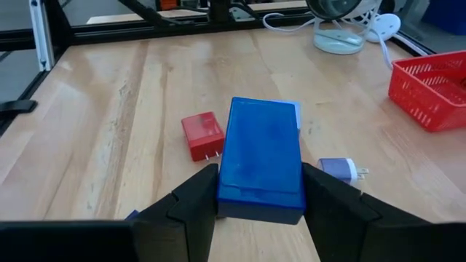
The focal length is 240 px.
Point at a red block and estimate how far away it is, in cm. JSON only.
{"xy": [202, 135], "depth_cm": 28.5}
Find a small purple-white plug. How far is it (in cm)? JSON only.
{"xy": [338, 169], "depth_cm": 24.3}
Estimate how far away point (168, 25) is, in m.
0.54
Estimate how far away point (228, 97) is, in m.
0.38
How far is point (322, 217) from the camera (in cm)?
8.0
